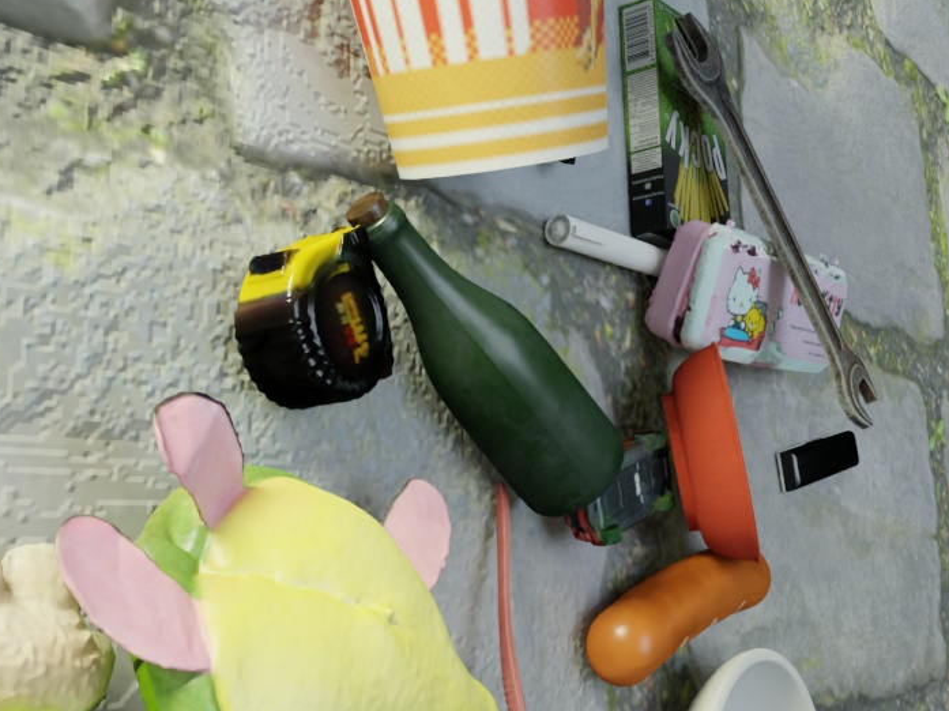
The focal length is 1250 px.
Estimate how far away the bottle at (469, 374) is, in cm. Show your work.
Edges: (358, 198), (595, 499)
Real span parallel to the image plane: about 16.9 cm
Span in the image = sqrt((595 - 358)^2 + (499 - 198)^2) = 383 px
Depth = focal length * real span / span in the image = 1250 * 16.9 / 383 = 55.2 cm
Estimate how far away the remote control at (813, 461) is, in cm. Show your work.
Edges: (778, 474), (857, 446)
Real span parallel to the image plane: about 6.0 cm
Span in the image = sqrt((857 - 778)^2 + (474 - 446)^2) = 84 px
Depth = focal length * real span / span in the image = 1250 * 6.0 / 84 = 89.3 cm
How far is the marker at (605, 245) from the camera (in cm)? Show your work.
Edges: (543, 225), (663, 263)
Real span parallel to the image plane: about 7.1 cm
Span in the image = sqrt((663 - 543)^2 + (263 - 225)^2) = 126 px
Depth = focal length * real span / span in the image = 1250 * 7.1 / 126 = 70.4 cm
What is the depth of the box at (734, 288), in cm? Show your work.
Edges: (661, 267), (840, 317)
Real span parallel to the image plane: about 11.7 cm
Span in the image = sqrt((840 - 661)^2 + (317 - 267)^2) = 186 px
Depth = focal length * real span / span in the image = 1250 * 11.7 / 186 = 78.6 cm
